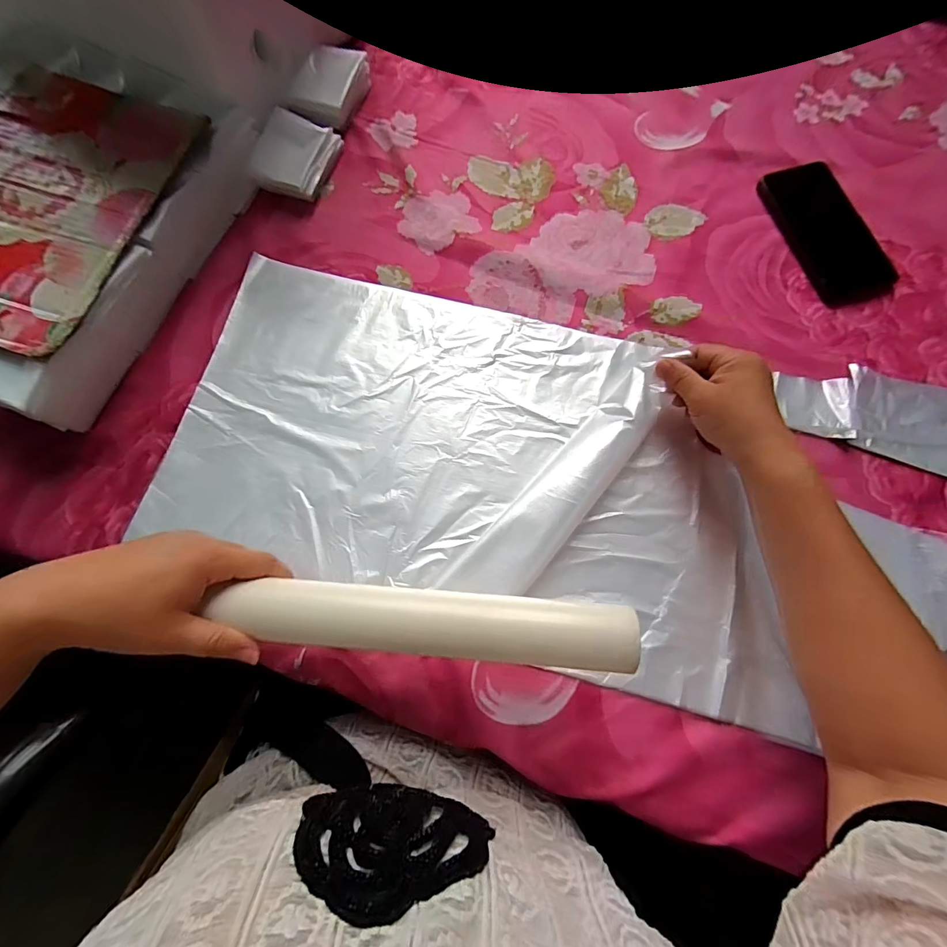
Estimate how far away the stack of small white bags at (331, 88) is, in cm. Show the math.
Edges: (360, 50), (319, 125)
Physical size ~ 9.9 cm
Size in pixels = sqrt((360 - 319)**2 + (125 - 50)**2) = 85 px
Focal length ~ 420 px
Distance = focal length * physical size / size in pixels = 420 * 9.9 / 85 = 48.9 cm
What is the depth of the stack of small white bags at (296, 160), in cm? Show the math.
Edges: (309, 121), (278, 194)
Physical size ~ 8.7 cm
Size in pixels = sqrt((309 - 278)**2 + (194 - 121)**2) = 79 px
Distance = focal length * physical size / size in pixels = 420 * 8.7 / 79 = 46.3 cm
